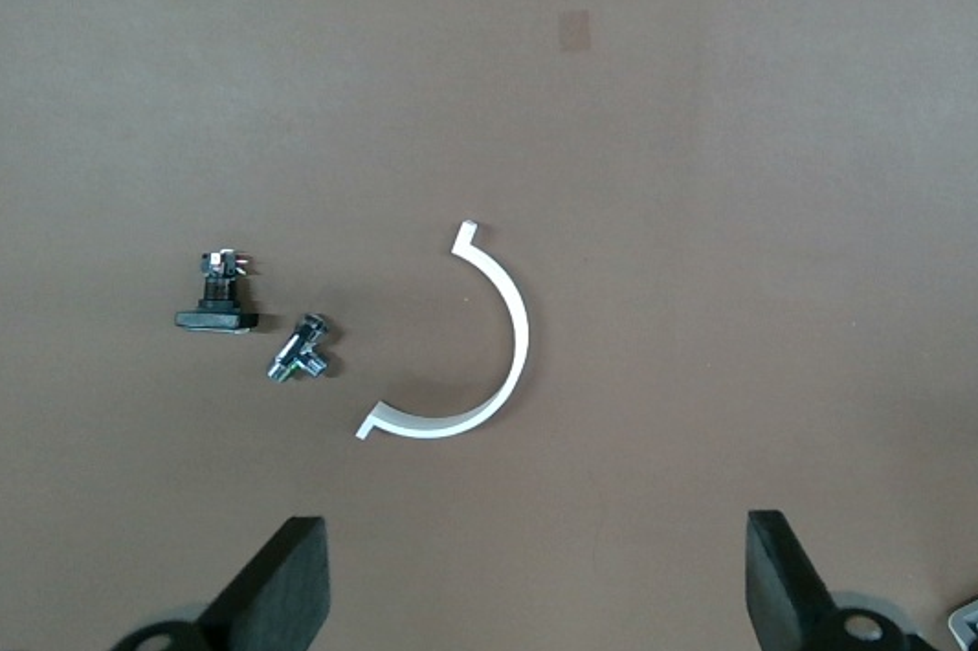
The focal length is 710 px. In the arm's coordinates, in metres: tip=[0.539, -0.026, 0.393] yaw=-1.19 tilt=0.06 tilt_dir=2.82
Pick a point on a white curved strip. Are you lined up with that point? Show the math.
White curved strip: pixel (386, 417)
Where the gripper would land: (592, 272)
Offset right in the picture ≈ -0.166 m
Offset up in the picture ≈ -0.110 m
Picture right, in the arm's axes = (cos(yaw), sin(yaw)) = (cos(-1.19), sin(-1.19)) = (0.372, -0.928)
Picture up, in the arm's axes = (-sin(yaw), cos(yaw)) = (0.928, 0.372)
Move = offset right × picture right + offset up × picture up = -0.166 × (0.372, -0.928) + (-0.110) × (0.928, 0.372) = (-0.164, 0.113) m
Target = tip + move = (0.539, -0.026) + (-0.164, 0.113) = (0.375, 0.087) m
Distance to move = √((-0.164)² + 0.113²) = 0.199 m
Lined up (within 0.02 m)? 0.199 ≥ 0.02, so no
